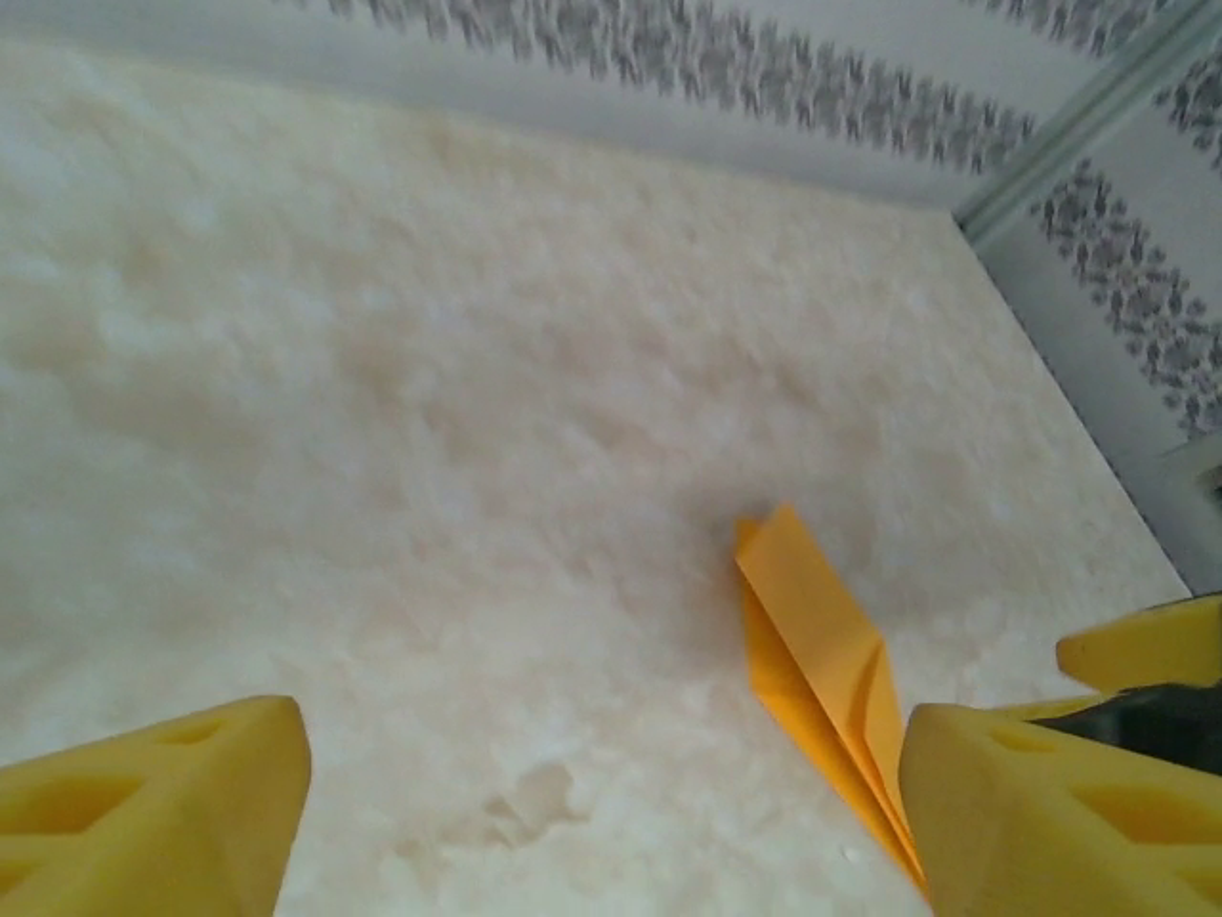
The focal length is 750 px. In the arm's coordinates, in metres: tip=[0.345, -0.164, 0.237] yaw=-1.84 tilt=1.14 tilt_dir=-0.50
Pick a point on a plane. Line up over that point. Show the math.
Plane: at (820, 660)
Spot straight below the gripper: (313, 902)
Error right in the picture ≈ 0.223 m
Error up in the picture ≈ 0.120 m
Picture right, in the arm's axes = (cos(yaw), sin(yaw)) = (cos(-1.84), sin(-1.84)) = (-0.266, -0.964)
Picture up, in the arm's axes = (-sin(yaw), cos(yaw)) = (0.964, -0.266)
Move = error right · picture right + error up · picture up = 0.223 · (-0.266, -0.964) + 0.120 · (0.964, -0.266) = (0.056, -0.247) m
Target = tip + move = (0.345, -0.164) + (0.056, -0.247) = (0.401, -0.411) m
Length of the move = √(0.056² + (-0.247)²) = 0.253 m
Lined up before moving (within 0.02 m)? 0.253 ≥ 0.02, so no
